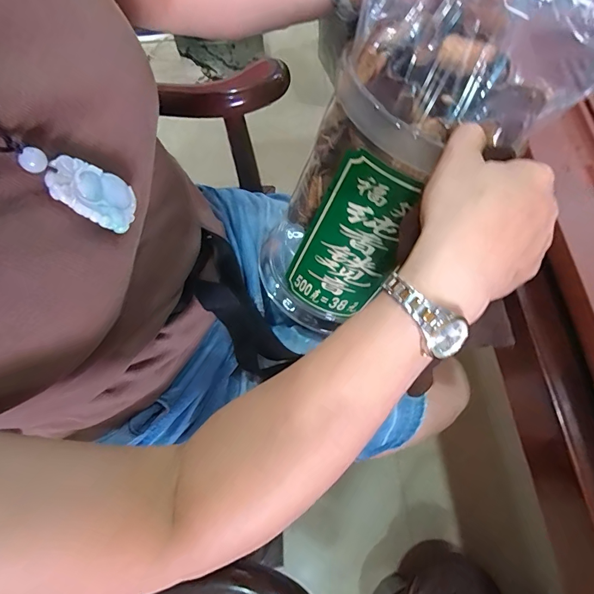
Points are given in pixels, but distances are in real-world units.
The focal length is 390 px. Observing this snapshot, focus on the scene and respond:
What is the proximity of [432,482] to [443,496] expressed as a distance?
3.8cm

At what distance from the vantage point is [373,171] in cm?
29.6

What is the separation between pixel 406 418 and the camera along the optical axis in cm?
46.6

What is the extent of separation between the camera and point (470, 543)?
3.037 feet

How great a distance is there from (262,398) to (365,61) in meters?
0.259

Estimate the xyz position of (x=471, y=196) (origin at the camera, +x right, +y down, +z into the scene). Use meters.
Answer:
(0.096, -0.056, 0.215)

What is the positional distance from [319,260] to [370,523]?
2.673 feet

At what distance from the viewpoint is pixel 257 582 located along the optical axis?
0.311 metres

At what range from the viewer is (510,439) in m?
0.987

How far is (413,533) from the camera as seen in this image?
918 millimetres

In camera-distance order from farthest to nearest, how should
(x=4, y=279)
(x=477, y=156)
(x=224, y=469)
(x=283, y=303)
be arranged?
(x=283, y=303)
(x=477, y=156)
(x=224, y=469)
(x=4, y=279)

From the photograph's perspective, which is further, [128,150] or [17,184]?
[128,150]

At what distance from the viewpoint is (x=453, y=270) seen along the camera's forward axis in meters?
0.202

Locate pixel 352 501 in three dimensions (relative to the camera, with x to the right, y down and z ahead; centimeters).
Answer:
(13.6, 50.4, 96.1)

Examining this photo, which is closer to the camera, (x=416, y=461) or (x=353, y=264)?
(x=353, y=264)

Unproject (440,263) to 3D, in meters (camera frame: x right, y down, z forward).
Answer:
(0.075, -0.017, 0.203)

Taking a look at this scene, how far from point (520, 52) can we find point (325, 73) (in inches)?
53.94

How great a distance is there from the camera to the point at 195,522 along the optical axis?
0.196 metres

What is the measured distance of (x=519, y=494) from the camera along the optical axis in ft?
3.081

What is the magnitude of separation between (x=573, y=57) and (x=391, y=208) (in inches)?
6.45

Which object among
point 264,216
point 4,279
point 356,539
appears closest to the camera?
point 4,279

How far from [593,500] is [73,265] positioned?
16.17 inches

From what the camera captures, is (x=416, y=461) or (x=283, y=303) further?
(x=416, y=461)
